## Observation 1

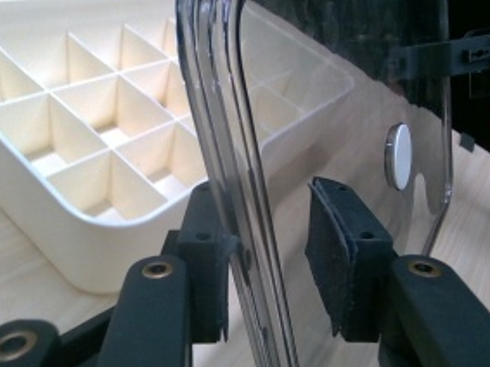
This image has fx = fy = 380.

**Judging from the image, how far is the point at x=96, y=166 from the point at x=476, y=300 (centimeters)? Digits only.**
20.5

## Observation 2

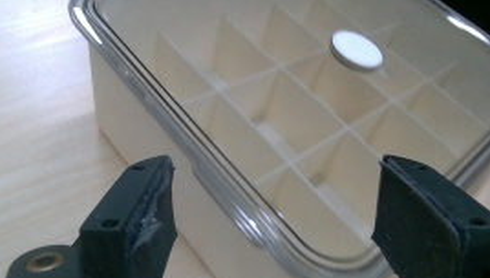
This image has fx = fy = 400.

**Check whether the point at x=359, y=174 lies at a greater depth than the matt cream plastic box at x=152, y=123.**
Yes

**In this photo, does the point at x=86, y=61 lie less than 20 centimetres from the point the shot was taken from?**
No

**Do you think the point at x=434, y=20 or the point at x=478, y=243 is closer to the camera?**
point at x=478, y=243

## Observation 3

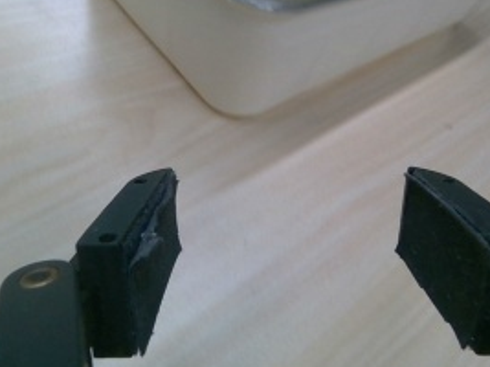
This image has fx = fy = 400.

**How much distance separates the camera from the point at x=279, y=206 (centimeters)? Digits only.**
20.8

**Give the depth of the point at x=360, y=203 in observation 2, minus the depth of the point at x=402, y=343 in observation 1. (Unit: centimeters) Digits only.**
19.6

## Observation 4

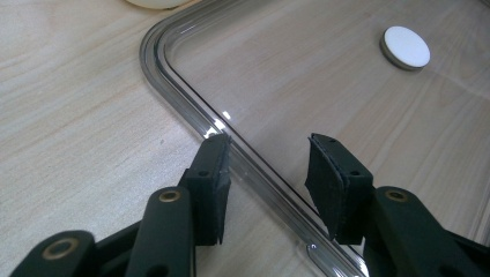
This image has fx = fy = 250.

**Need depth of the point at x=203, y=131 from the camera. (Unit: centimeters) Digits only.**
12.0

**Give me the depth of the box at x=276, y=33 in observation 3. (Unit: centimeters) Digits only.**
17.6

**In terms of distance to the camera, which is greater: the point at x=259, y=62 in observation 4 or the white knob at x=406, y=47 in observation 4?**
white knob at x=406, y=47 in observation 4

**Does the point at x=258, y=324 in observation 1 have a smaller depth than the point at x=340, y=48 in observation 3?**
Yes

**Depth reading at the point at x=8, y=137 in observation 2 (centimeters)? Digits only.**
23.7

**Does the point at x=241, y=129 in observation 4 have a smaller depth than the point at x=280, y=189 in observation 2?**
Yes

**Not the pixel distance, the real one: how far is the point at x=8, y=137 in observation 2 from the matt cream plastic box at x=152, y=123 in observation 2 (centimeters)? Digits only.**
10.8

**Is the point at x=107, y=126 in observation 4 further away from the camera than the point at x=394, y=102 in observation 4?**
No

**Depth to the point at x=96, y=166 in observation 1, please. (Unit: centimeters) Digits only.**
22.1

